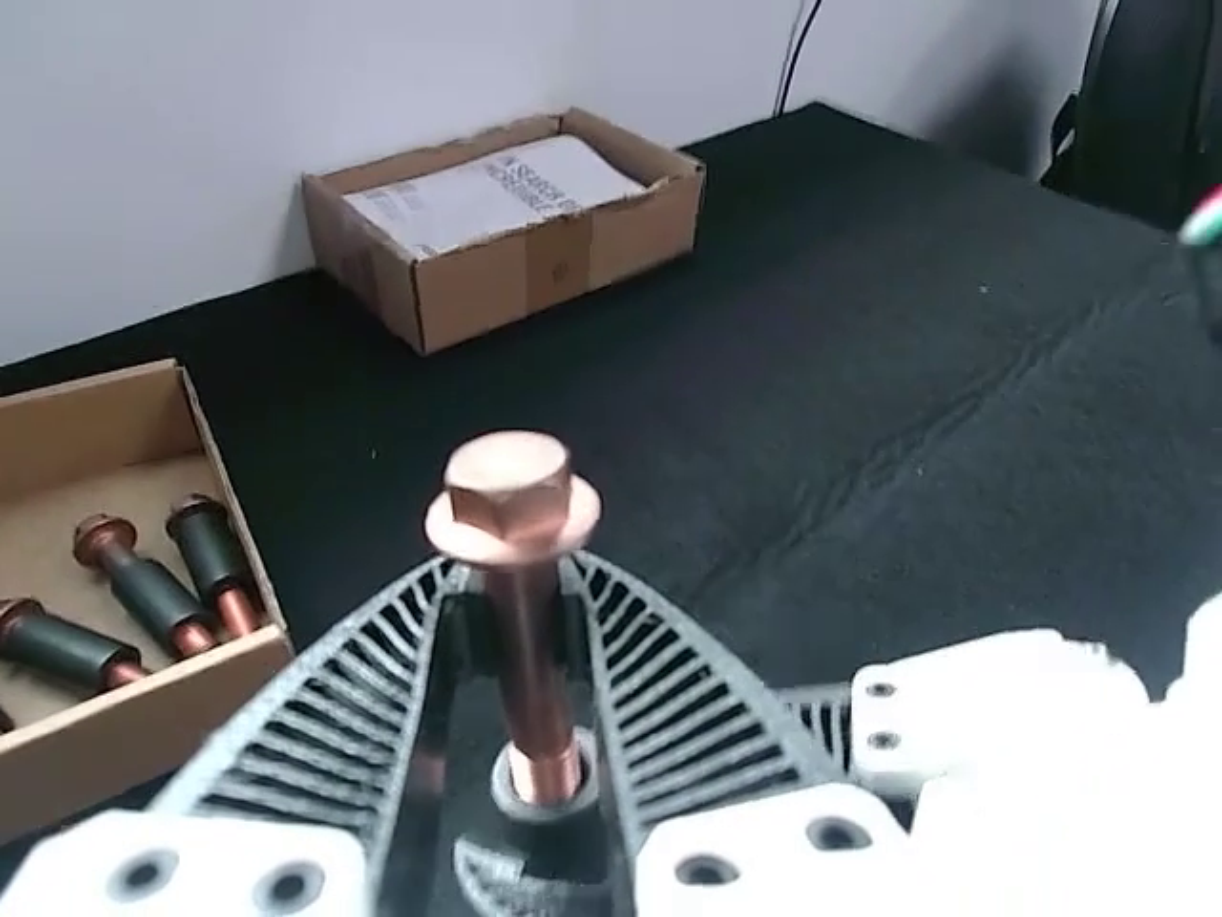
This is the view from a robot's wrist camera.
- In this picture, how far from the camera is the cardboard box located at <440, 300>?
- 43.3 centimetres
- How long is the cardboard box located at <440, 300>, as best you can tell?
- 23.2 centimetres
